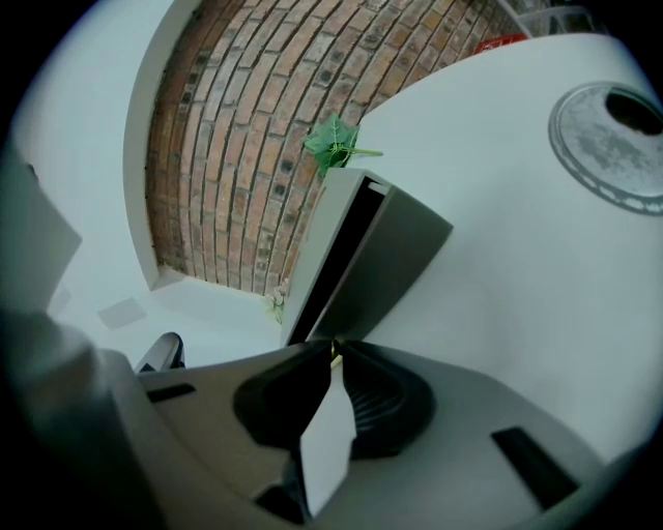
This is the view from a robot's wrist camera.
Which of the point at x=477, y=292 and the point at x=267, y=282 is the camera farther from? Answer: The point at x=267, y=282.
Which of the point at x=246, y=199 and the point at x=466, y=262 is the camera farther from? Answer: The point at x=246, y=199.
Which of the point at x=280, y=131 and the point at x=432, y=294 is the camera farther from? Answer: The point at x=280, y=131.
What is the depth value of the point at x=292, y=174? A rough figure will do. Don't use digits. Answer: Four hundred thirty-five millimetres.
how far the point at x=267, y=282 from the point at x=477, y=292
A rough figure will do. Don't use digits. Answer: Seven hundred twenty-three millimetres.
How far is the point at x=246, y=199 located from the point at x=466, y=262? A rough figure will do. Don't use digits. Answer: Five hundred seventy-six millimetres.
